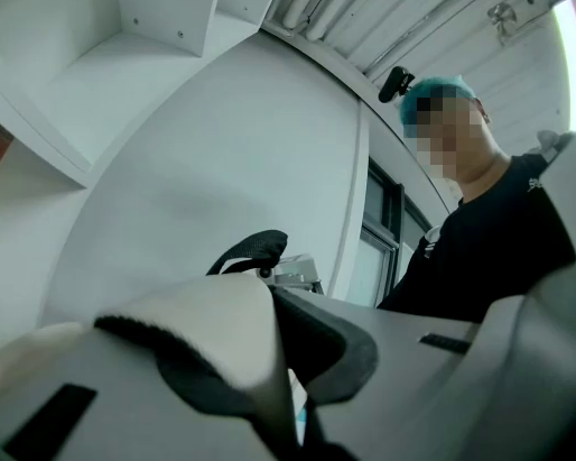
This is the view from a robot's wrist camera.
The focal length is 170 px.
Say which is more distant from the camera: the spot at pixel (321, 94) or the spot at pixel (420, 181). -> The spot at pixel (420, 181).
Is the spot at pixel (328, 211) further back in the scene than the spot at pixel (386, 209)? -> No.
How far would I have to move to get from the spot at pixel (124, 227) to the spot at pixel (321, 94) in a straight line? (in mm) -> Roughly 1242 millimeters.
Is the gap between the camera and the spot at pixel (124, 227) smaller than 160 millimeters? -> No.
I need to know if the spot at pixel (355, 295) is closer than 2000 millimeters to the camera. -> Yes.
